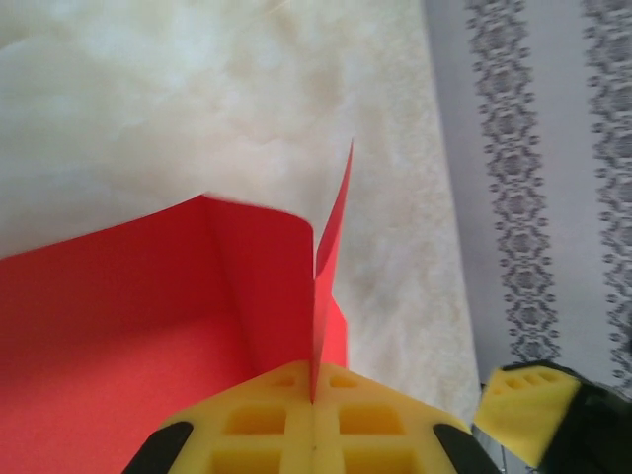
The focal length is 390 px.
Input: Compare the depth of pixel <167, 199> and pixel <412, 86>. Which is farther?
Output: pixel <412, 86>
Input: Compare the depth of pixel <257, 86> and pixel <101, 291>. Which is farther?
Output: pixel <257, 86>
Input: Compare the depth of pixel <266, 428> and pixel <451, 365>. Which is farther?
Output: pixel <451, 365>
